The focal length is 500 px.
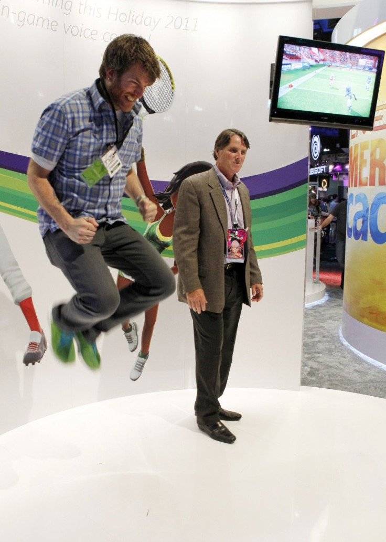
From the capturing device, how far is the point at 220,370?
3.46 metres

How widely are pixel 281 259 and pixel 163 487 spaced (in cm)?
203

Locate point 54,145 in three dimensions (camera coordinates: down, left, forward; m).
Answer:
(-0.52, 0.58, 2.09)

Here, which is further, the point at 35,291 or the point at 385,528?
the point at 35,291

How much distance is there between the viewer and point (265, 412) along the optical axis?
368 centimetres

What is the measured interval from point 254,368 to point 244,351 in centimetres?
16

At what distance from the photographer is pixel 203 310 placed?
9.77ft

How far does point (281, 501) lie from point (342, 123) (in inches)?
96.0

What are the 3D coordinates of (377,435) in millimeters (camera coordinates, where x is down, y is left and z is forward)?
(1081, -1213, 3295)

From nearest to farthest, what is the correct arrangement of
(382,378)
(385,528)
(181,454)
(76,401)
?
(385,528)
(181,454)
(76,401)
(382,378)

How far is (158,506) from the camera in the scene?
8.05 feet

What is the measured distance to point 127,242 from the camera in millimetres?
2301

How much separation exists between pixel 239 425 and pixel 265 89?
247 centimetres

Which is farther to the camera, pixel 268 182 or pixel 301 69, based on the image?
pixel 268 182

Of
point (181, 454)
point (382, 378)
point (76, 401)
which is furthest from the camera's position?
point (382, 378)

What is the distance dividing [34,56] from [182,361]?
2388 mm

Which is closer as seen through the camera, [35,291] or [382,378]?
[35,291]

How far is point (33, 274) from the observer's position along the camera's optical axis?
125 inches

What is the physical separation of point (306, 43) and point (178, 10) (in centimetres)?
100

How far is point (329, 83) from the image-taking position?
332 cm

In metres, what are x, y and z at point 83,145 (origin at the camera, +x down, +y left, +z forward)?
(-0.52, 0.46, 2.10)

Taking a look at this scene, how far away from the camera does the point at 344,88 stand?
3379mm

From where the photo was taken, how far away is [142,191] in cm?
247
